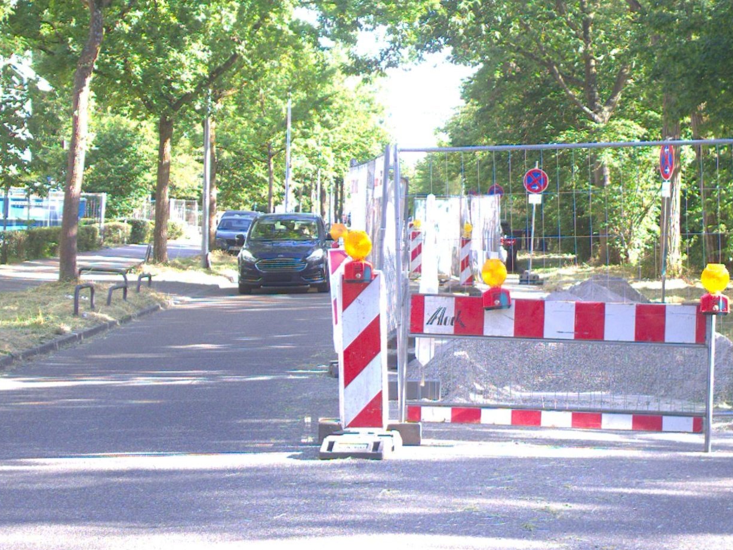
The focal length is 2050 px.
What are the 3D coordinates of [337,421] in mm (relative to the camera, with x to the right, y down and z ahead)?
(-219, 1107, 15587)

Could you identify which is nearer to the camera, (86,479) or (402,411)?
(86,479)

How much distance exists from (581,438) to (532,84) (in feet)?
165

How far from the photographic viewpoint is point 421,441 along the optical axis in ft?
44.7

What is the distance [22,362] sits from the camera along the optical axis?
70.4ft

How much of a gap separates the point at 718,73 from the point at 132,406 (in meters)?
12.5

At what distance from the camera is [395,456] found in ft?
42.3

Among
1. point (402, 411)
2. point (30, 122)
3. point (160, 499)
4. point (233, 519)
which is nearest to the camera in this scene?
point (233, 519)

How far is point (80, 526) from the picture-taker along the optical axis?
1044 cm

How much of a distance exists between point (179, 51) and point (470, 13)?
49.1ft

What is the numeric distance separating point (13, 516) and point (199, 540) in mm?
1482

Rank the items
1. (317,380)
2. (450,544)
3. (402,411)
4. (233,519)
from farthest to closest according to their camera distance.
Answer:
(317,380) → (402,411) → (233,519) → (450,544)

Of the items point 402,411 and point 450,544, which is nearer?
point 450,544

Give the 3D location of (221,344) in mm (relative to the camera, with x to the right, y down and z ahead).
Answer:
(-1776, 849, 25086)

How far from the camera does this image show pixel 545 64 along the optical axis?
59.4m

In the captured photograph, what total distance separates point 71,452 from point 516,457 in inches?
118

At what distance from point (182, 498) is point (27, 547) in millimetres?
1756

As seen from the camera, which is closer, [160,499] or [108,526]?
[108,526]

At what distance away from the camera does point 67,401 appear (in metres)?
17.8

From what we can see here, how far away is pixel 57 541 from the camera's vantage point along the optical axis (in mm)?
9808

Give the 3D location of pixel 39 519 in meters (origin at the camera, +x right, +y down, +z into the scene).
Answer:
(-1.68, 1.25, 10.56)

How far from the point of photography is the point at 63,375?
2046 centimetres

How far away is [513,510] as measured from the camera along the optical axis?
10860 millimetres
